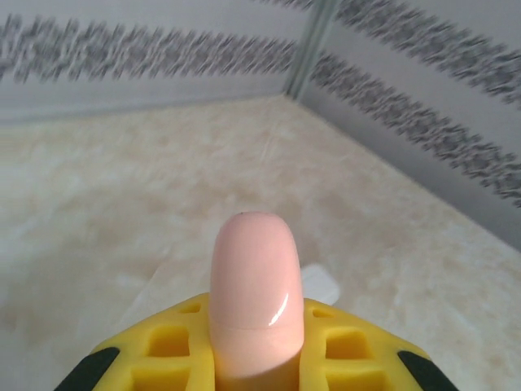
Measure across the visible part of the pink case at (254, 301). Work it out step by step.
Real size ≈ 1.9 cm
Edges: (209, 301), (303, 301)
Size in the image = 303 - 209 = 94 px
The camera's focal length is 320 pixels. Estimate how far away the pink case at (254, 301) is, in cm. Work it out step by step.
Distance = focal length × real size / size in the image = 320 × 1.9 / 94 = 6.5 cm
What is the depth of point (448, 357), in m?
0.31
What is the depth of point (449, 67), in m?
0.56
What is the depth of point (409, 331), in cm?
31.6
